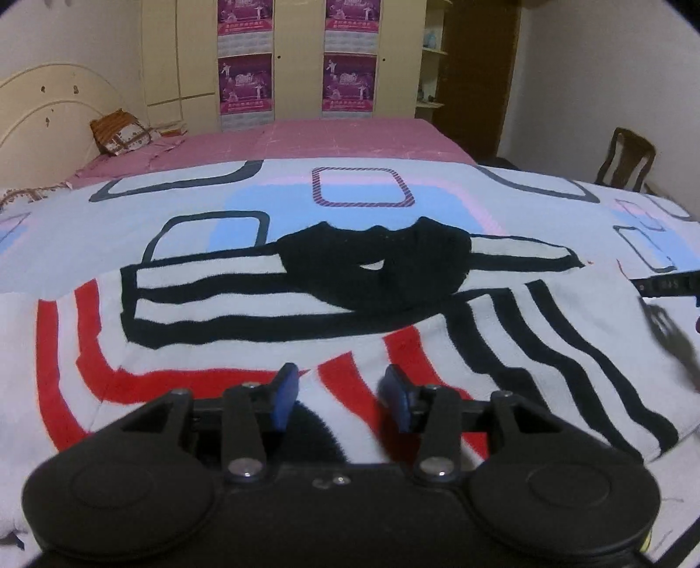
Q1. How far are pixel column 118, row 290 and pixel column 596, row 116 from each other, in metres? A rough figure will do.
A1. ~3.0 meters

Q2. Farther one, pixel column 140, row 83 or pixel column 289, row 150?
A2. Pixel column 140, row 83, I'd say.

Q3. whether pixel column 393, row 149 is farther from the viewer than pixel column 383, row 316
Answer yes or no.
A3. yes

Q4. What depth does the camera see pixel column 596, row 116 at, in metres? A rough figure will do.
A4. I'd say 1.7 meters.

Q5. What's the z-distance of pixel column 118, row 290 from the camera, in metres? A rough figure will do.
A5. Roughly 0.2 meters.

